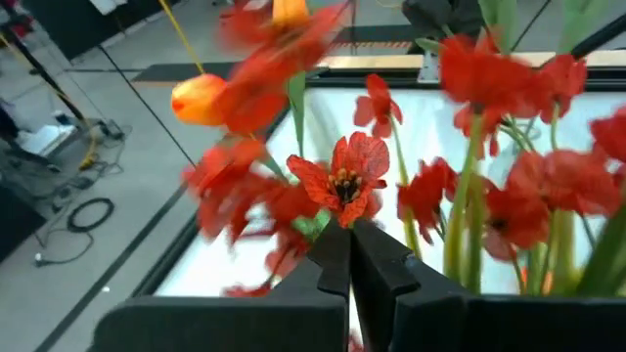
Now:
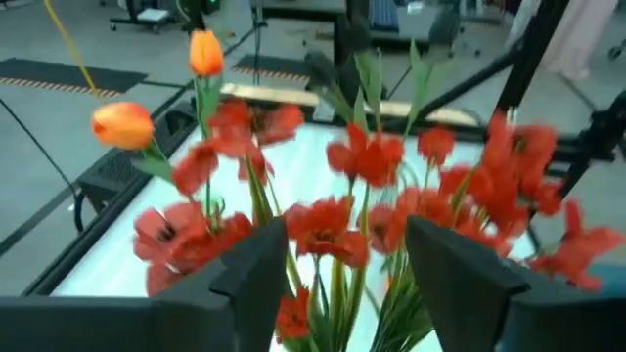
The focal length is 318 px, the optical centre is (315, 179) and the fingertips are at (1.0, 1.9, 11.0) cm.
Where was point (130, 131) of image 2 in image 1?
[207, 105]
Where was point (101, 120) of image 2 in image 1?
[179, 97]
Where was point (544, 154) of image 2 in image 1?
out of view
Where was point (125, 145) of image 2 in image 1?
[204, 121]
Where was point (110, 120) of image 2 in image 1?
[187, 96]
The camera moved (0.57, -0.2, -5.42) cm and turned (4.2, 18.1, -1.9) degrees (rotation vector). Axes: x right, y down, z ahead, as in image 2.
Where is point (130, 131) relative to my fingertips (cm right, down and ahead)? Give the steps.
Match in image 1: (207, 105)
Lens distortion: small
Without the rotation = (207, 105) rotated by (-4.2, -18.1, 1.9) degrees = (83, 112)
Parallax in x = 83 - 130 = -47 px
Pixels from centre = 83 - 315 = -232 px
Depth = (focal length * move right - pixels from centre * move ahead) / parallax = (318 * 0.57 - (-232) * (-5.42)) / (-47) = (181.26 - 1257.44) / (-47) = -1076.18 / (-47) = 22.9 cm
Right of the camera = (x - centre x) * depth / focal length = (130 - 315) * 22.9 / 318 = -13.3 cm
Down from the camera = (y - centre y) * depth / focal length = (131 - 179) * 22.9 / 318 = -3.5 cm
From the fingertips = (right, down, depth) - fingertips = (-13.3, -3.5, 22.9) - (1.0, 1.9, 11.0) = (-14.3, -5.4, 11.9) cm
Would the fingertips close on that exact spot? no
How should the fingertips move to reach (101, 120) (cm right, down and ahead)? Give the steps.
Match in image 1: (179, 97)
Lens distortion: small
Without the rotation = (179, 97) rotated by (-4.2, -18.1, 1.9) degrees = (44, 99)
Parallax in x = 44 - 101 = -57 px
Pixels from centre = 44 - 315 = -271 px
Depth = (focal length * move right - pixels from centre * move ahead) / parallax = (318 * 0.57 - (-271) * (-5.42)) / (-57) = (181.26 - 1468.82) / (-57) = -1287.56 / (-57) = 22.6 cm
Right of the camera: about -15.4 cm
Down from the camera: about -4.2 cm
From the fingertips = (right, down, depth) - fingertips = (-15.4, -4.2, 22.6) - (1.0, 1.9, 11.0) = (-16.4, -6.1, 11.6) cm
Would the fingertips close on that exact spot? no
